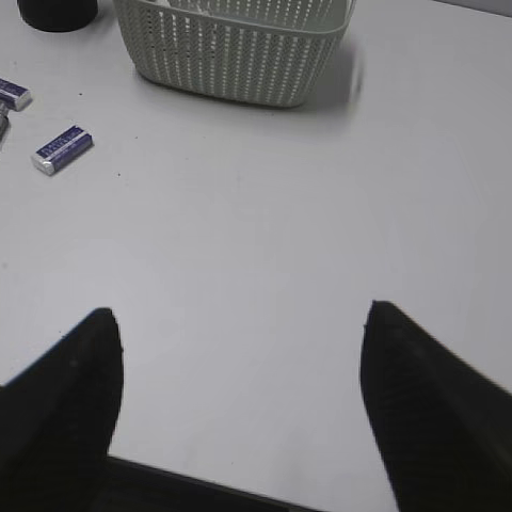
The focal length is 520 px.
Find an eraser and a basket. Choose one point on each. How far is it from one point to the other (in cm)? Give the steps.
Eraser: pixel (58, 154), depth ≈ 42.5 cm
Basket: pixel (261, 52), depth ≈ 43.9 cm
Offset in the image plane ≈ 18.6 cm
Depth offset = 43.9 − 42.5 = 1.4 cm
Total distance = √(offset in the image plane² + depth offset²) = √(18.6² + 1.4²) = 18.7 cm
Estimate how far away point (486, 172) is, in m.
0.478
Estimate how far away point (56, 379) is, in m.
0.086
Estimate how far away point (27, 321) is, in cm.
35.3
